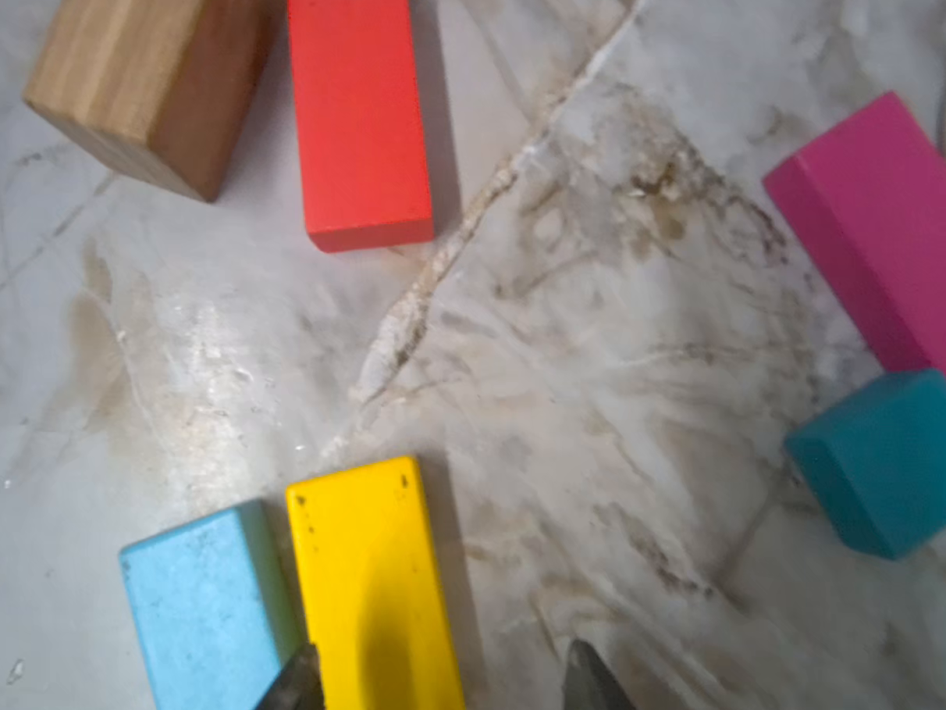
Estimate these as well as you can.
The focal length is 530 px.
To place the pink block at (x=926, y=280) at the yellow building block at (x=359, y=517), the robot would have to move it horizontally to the left in the image.
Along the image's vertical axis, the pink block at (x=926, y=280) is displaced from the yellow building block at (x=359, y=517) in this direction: up.
